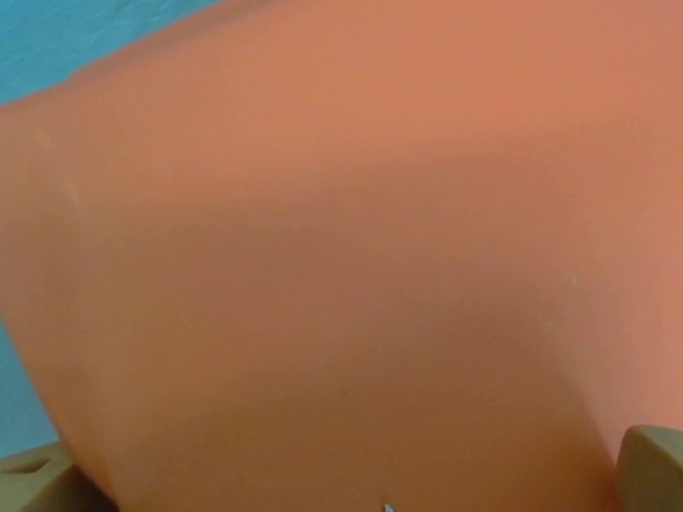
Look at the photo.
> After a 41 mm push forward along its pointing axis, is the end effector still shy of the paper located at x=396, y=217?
no
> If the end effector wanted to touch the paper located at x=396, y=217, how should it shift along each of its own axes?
right by 5 mm, then up by 31 mm, then forward by 25 mm
